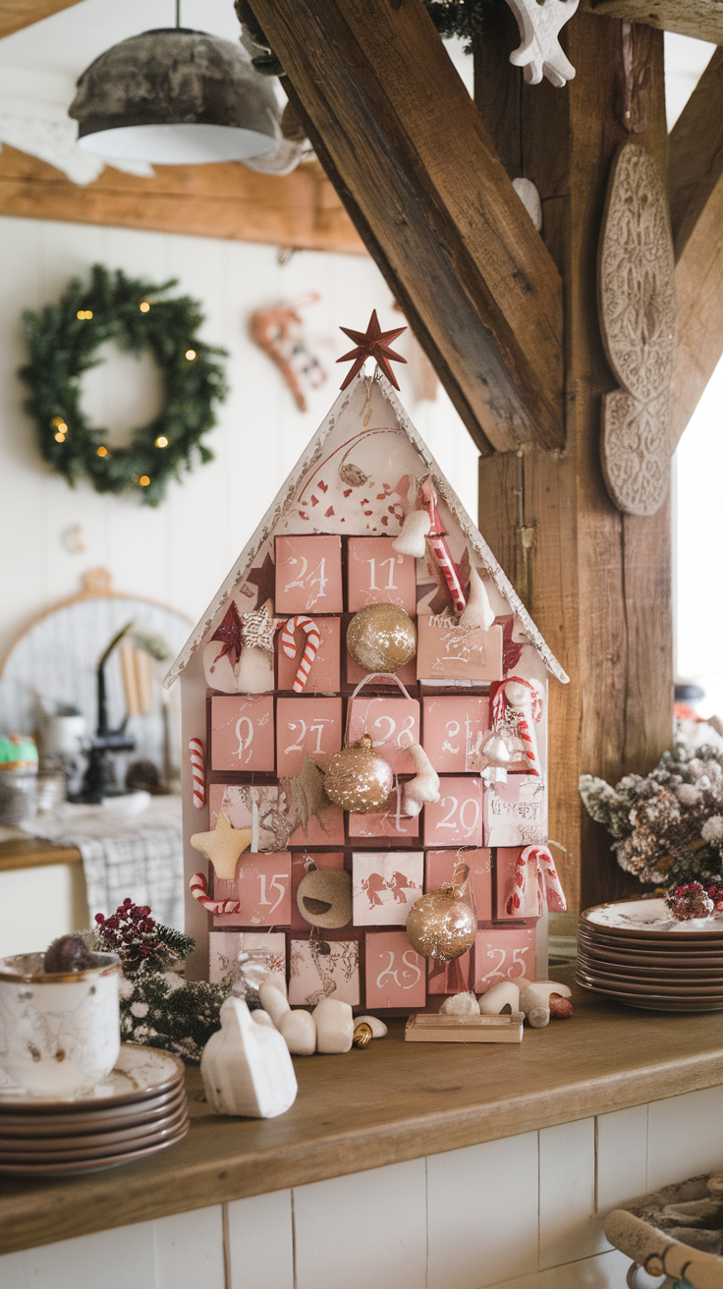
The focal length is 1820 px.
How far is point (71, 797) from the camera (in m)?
3.311
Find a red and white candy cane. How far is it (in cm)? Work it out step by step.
Position in the image: (442, 546)
Endpoints: (424, 479), (461, 612)
Apparent size = sqrt((461 - 424)**2 + (612 - 479)**2) = 138 px
Physical size ~ 12.4 cm
Distance = focal length * physical size / apparent size = 1820 * 12.4 / 138 = 163.5 cm
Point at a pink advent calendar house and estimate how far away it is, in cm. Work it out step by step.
Position in the image: (314, 713)
Endpoints: (361, 1007), (366, 378)
Apparent size = sqrt((366 - 361)**2 + (1007 - 378)**2) = 629 px
Physical size ~ 56.8 cm
Distance = focal length * physical size / apparent size = 1820 * 56.8 / 629 = 164.3 cm
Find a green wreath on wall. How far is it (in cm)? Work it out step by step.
Position in the image: (135, 331)
Endpoints: (93, 267), (152, 504)
Apparent size = sqrt((152 - 93)**2 + (504 - 267)**2) = 244 px
Physical size ~ 46.7 cm
Distance = focal length * physical size / apparent size = 1820 * 46.7 / 244 = 348.3 cm
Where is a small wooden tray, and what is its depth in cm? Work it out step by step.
Position in the image: (463, 1029)
Endpoints: (405, 1029), (521, 1028)
Apparent size = sqrt((521 - 405)**2 + (1029 - 1028)**2) = 116 px
Physical size ~ 10.1 cm
Distance = focal length * physical size / apparent size = 1820 * 10.1 / 116 = 158.5 cm
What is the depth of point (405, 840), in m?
1.642
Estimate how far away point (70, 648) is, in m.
3.445
